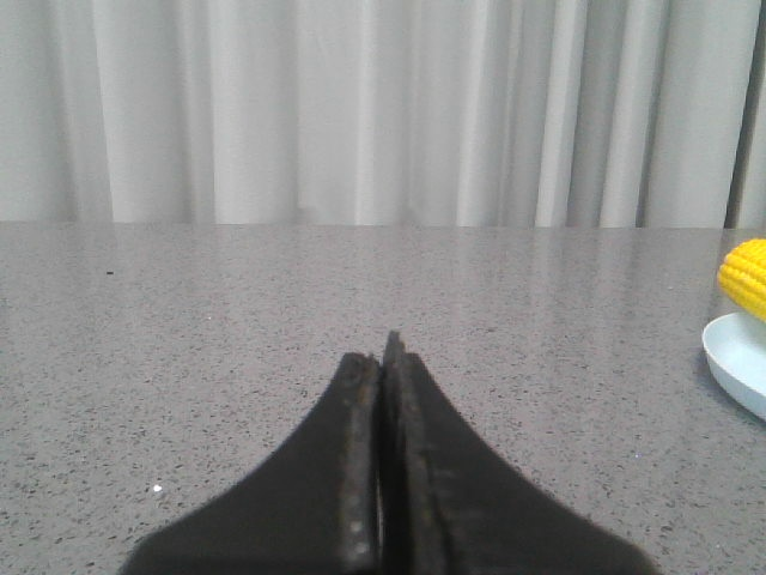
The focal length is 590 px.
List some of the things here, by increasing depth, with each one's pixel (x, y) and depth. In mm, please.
light blue plate: [734, 344]; 389 mm
white curtain: [518, 113]; 742 mm

